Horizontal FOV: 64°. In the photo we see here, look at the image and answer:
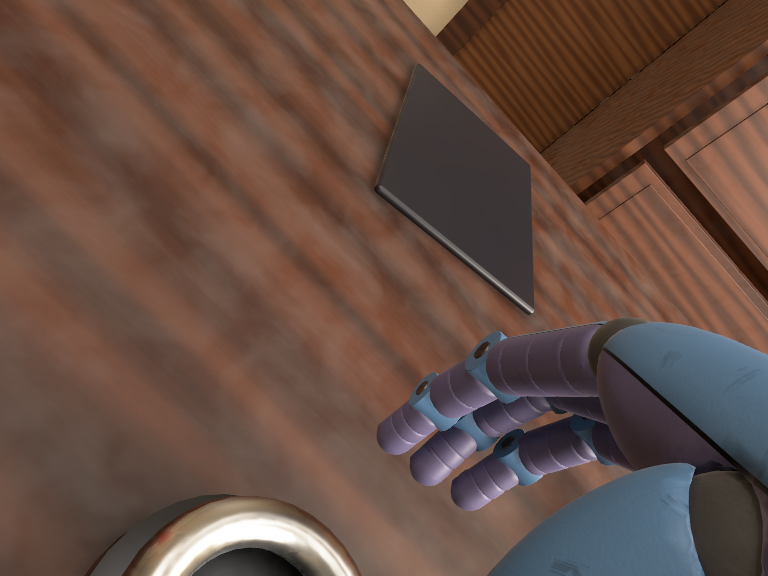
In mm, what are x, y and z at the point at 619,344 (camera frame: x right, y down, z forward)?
(46, 11, 119)

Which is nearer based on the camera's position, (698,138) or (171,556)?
(171,556)

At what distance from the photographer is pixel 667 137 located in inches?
86.66

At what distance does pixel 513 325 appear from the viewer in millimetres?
479

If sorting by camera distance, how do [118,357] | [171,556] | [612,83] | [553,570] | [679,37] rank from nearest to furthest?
1. [553,570]
2. [171,556]
3. [118,357]
4. [679,37]
5. [612,83]

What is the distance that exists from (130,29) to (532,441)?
0.331 metres

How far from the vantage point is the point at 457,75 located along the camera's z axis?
69.5 cm

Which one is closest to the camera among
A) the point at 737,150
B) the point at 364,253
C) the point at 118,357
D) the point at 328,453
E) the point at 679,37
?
the point at 118,357

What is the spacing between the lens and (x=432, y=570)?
0.986ft

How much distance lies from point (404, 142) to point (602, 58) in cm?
198.9

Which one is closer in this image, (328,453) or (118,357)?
(118,357)

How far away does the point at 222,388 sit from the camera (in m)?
0.277

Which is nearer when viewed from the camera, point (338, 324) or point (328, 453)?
point (328, 453)

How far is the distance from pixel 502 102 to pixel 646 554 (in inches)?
97.73

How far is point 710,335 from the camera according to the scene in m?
0.109

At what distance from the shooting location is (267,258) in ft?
1.116

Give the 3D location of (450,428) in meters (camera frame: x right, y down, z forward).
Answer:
(0.023, 0.050, 0.215)

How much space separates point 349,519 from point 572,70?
228.1cm

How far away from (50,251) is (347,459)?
0.165m

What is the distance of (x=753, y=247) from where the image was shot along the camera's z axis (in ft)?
4.814

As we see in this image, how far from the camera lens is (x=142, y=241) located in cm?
29.1

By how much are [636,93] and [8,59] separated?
6.398 feet

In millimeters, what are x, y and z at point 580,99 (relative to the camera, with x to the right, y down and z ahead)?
(737, -707, 2290)
